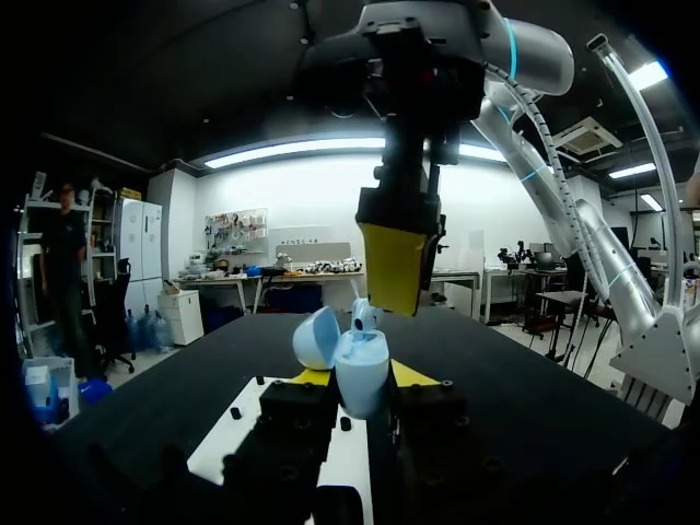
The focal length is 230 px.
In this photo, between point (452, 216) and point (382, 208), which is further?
point (452, 216)

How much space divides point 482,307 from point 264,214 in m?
3.502

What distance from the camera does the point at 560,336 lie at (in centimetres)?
186.4

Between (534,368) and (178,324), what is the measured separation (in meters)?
2.954

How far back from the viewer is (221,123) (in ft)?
7.982

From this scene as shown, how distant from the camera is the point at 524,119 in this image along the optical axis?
2.359m

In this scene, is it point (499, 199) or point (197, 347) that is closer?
point (197, 347)

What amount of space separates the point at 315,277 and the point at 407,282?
8.441ft

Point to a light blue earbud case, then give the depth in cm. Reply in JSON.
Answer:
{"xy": [361, 373], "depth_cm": 9.4}

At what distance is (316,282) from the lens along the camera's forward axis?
3.081 meters

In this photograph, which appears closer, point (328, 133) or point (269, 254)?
point (328, 133)

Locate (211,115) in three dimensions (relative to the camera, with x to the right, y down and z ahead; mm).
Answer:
(-2325, -2411, 2241)

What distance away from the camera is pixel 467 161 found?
3146 millimetres

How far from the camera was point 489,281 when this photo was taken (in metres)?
2.740

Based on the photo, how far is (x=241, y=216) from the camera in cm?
304.6

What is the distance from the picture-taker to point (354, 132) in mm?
2664

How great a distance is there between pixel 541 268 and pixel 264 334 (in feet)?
10.024

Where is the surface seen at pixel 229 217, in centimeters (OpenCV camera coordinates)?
(-212.5, -90.6, 304.6)
